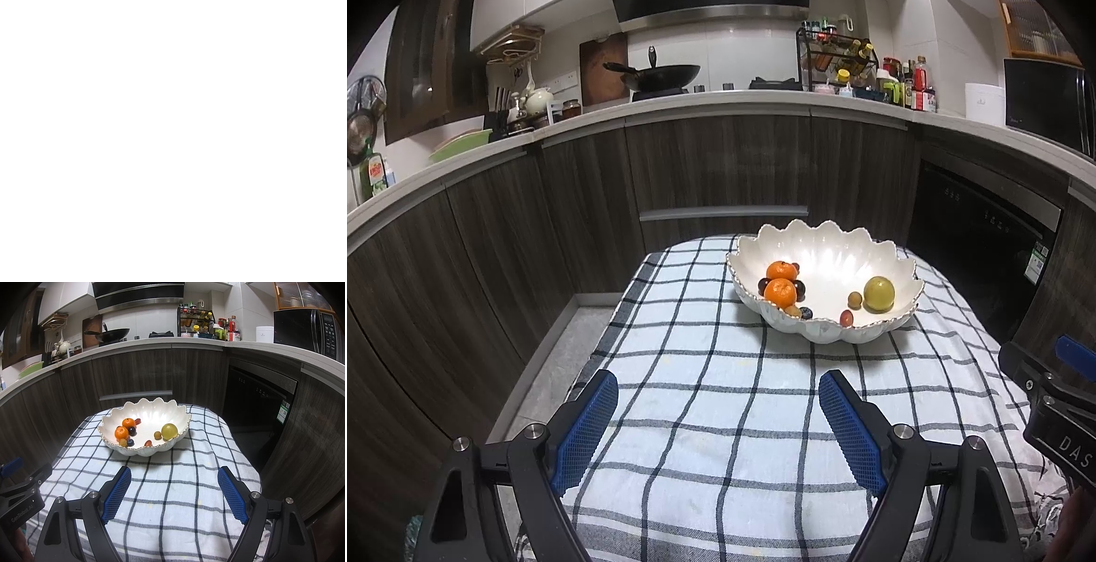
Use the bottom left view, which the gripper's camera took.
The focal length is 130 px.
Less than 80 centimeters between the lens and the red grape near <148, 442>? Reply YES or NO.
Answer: YES
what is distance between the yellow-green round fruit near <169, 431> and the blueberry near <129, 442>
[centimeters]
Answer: It's about 11.7 centimeters.
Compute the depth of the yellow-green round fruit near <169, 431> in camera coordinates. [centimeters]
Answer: The yellow-green round fruit near <169, 431> sits about 36.5 centimeters away.
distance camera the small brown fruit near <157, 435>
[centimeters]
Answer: It's roughly 38.8 centimeters from the lens.
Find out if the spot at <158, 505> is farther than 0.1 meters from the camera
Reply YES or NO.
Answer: YES
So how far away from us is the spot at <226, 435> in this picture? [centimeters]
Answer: It's 40.0 centimeters away.
